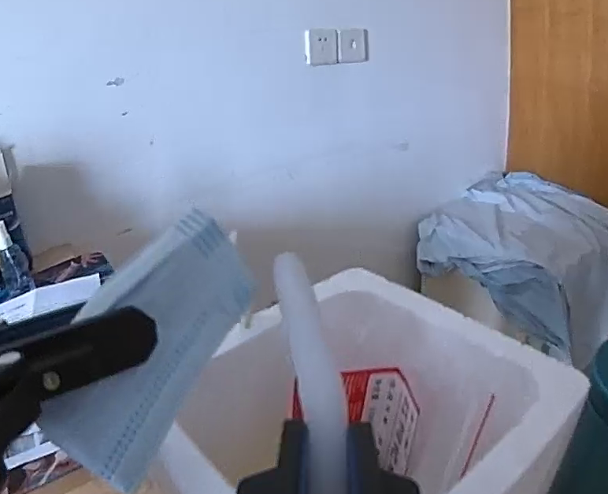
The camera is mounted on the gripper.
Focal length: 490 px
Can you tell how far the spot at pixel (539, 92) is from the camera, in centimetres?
142.7 centimetres.
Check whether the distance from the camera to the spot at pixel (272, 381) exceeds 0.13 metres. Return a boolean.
True
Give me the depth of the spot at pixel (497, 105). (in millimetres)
1499 millimetres.
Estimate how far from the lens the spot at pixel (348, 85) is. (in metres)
1.141 metres.
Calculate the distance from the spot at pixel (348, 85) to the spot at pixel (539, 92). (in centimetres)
73.8 centimetres.
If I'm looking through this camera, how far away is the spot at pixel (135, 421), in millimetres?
146 millimetres.
